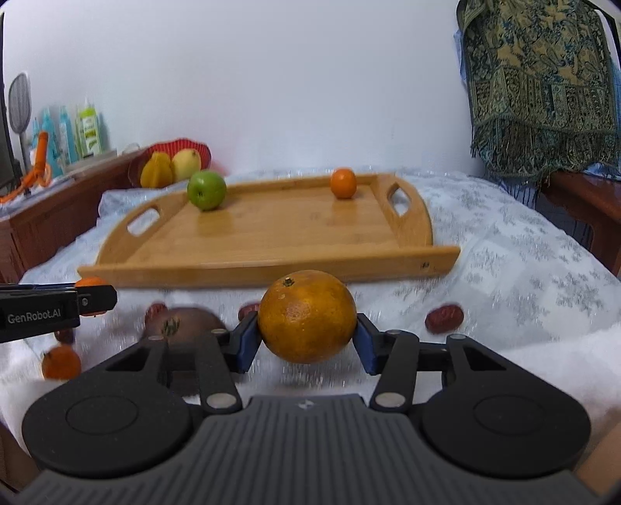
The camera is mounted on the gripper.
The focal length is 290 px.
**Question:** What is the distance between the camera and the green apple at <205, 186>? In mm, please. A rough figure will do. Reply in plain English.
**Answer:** I'd estimate 377 mm.

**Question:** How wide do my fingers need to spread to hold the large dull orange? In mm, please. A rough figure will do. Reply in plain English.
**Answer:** roughly 43 mm

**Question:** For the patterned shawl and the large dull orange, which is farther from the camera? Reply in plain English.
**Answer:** The patterned shawl is further away.

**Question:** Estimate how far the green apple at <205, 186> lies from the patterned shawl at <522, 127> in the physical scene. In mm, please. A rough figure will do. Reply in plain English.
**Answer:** Close to 703 mm.

